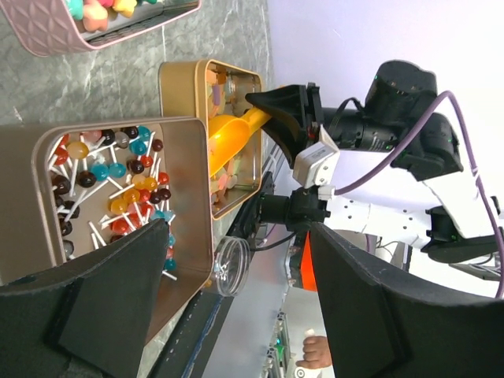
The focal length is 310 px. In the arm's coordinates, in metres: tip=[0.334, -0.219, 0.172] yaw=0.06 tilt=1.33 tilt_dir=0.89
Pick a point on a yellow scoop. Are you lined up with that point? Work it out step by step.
Yellow scoop: pixel (230, 131)
Going straight down, the gripper lands at: (19, 207)
Error right in the image ≈ 0.227 m
Error up in the image ≈ 0.073 m
Image right, in the arm's axes = (cos(yaw), sin(yaw)) = (cos(0.06), sin(0.06)) = (0.998, 0.060)
Image up, in the arm's axes = (-sin(yaw), cos(yaw)) = (-0.060, 0.998)
Move = error right × image right + error up × image up = 0.227 × (0.998, 0.060) + 0.073 × (-0.060, 0.998) = (0.222, 0.086) m
Goal = tip + move = (0.334, -0.219) + (0.222, 0.086) = (0.556, -0.133) m
Distance to move = √(0.222² + 0.086²) = 0.238 m
Lined up (within 0.02 m)? 0.238 ≥ 0.02, so no
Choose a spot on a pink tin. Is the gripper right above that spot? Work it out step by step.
Pink tin: pixel (44, 27)
Going straight down, the gripper lands at: (19, 207)
Error right in the image ≈ 0.000 m
Error up in the image ≈ 0.113 m
Image right, in the arm's axes = (cos(yaw), sin(yaw)) = (cos(0.06), sin(0.06)) = (0.998, 0.060)
Image up, in the arm's axes = (-sin(yaw), cos(yaw)) = (-0.060, 0.998)
Move = error right × image right + error up × image up = 0.000 × (0.998, 0.060) + 0.113 × (-0.060, 0.998) = (-0.007, 0.113) m
Goal = tip + move = (0.334, -0.219) + (-0.007, 0.113) = (0.327, -0.106) m
Distance to move = √((-0.007)² + 0.113²) = 0.113 m
Lined up (within 0.02 m)? 0.113 ≥ 0.02, so no
